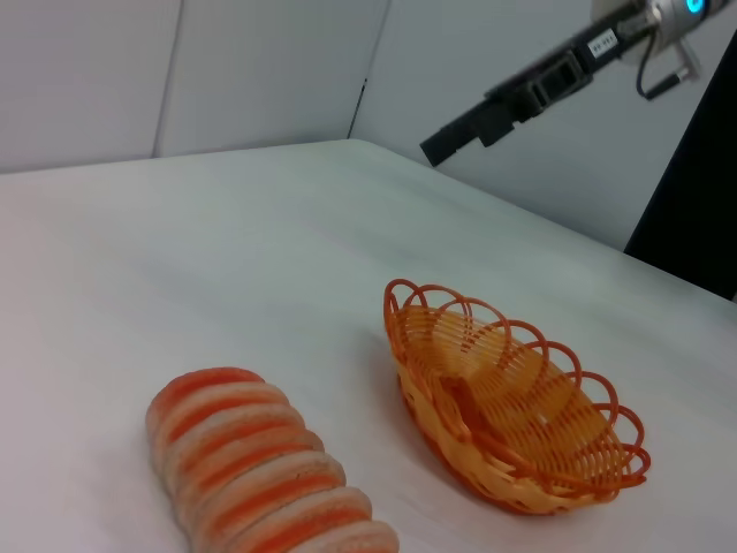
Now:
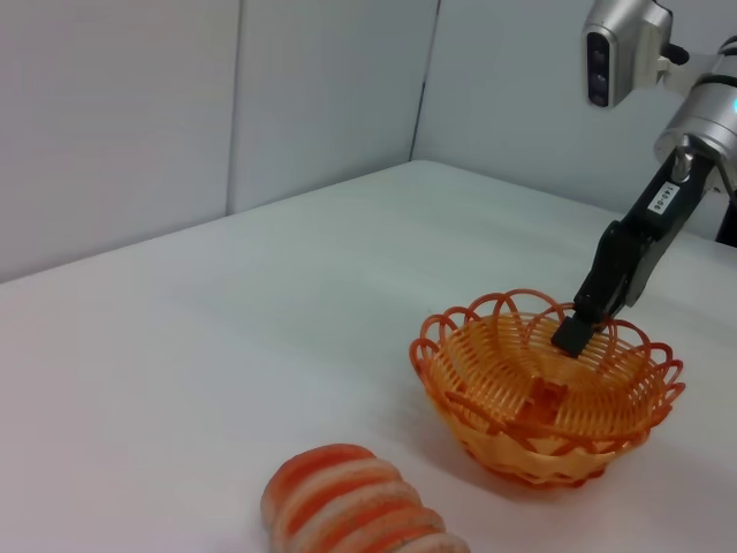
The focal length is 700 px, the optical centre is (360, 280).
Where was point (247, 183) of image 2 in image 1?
[177, 129]
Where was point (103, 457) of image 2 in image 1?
out of view
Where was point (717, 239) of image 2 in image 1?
[626, 250]
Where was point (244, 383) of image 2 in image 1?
[147, 311]
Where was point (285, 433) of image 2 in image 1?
[181, 361]
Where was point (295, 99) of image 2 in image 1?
[237, 52]
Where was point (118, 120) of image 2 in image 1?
[48, 37]
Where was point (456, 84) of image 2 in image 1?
[400, 69]
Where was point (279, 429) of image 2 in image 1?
[176, 356]
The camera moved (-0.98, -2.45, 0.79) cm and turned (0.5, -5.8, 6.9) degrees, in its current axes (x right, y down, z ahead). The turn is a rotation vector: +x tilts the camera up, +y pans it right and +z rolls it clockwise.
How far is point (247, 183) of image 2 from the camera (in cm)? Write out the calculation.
Match in image 1: (177, 129)
Lens distortion: small
Corrected for the turn = (177, 129) rotated by (-0.5, 5.8, -6.9) degrees = (235, 157)
Disparity in y = 157 - 183 = -26 px
Pixels from centre = 157 - 280 = -123 px
Depth = (focal length * move down - pixels from centre * move ahead) / disparity = (700 * (-2.45) - (-123) * 0.79) / (-26) = (-1715 - (-97.17)) / (-26) = -1617.83 / (-26) = 62.2 cm
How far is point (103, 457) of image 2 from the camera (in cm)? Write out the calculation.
Match in image 1: out of view, so can't triangulate
Estimated depth ~ 31.6 cm
